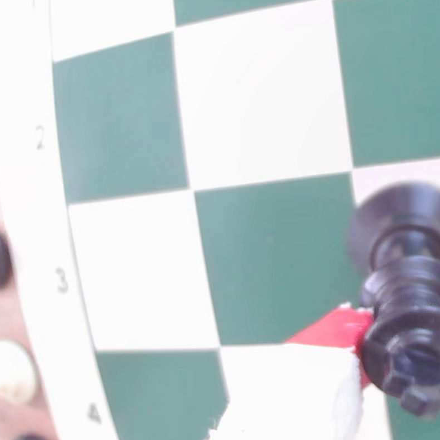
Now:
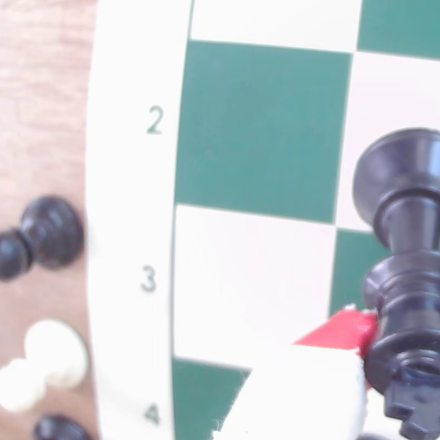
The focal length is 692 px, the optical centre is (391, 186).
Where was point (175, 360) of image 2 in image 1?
[100, 354]
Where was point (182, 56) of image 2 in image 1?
[50, 78]
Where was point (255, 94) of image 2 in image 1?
[106, 91]
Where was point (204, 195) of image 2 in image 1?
[86, 192]
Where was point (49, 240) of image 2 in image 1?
out of view
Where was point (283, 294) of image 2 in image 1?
[165, 267]
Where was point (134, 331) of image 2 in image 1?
[62, 334]
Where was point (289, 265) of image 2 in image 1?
[163, 238]
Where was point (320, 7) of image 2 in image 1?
[141, 2]
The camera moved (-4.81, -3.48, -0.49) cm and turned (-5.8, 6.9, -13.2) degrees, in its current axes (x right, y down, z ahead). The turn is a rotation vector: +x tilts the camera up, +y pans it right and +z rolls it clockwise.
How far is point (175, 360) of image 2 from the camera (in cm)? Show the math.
In image 1: (100, 354)
Lens distortion: too large to triangulate
Depth by eye ≈ 15.6 cm
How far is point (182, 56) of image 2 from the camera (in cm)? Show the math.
In image 1: (50, 78)
Lens distortion: too large to triangulate
Depth by eye ≈ 14.3 cm
